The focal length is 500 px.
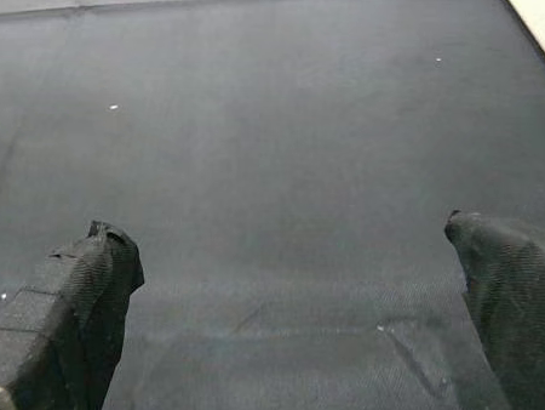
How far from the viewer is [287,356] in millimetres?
155

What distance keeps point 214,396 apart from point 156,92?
187 millimetres

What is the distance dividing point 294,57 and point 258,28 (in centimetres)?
5.2

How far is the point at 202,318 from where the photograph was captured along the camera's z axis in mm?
167

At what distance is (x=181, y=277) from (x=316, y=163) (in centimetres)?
8.4

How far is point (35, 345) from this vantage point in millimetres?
65

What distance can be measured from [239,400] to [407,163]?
5.10 inches

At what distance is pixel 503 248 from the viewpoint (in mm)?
87

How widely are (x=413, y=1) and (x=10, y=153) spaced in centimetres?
28.5

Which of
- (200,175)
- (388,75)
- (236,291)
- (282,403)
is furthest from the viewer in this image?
(388,75)

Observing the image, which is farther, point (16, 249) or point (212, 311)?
point (16, 249)

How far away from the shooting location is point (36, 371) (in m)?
0.064

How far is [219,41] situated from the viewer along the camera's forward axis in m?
0.324

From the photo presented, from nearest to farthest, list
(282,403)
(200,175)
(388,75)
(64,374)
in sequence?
(64,374)
(282,403)
(200,175)
(388,75)

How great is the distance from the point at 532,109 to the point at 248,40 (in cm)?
17.5

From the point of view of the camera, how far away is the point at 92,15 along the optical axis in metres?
0.374

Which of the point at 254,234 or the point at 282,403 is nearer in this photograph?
the point at 282,403

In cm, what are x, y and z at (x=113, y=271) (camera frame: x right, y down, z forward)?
(-2.8, 1.2, 8.9)

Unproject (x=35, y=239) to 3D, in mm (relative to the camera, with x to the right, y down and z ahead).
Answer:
(-98, 14, 205)

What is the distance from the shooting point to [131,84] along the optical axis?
290 mm

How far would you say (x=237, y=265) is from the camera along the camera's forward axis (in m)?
0.185

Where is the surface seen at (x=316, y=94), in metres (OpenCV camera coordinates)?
(0.025, -0.061, 0.270)

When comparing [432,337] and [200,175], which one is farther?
[200,175]
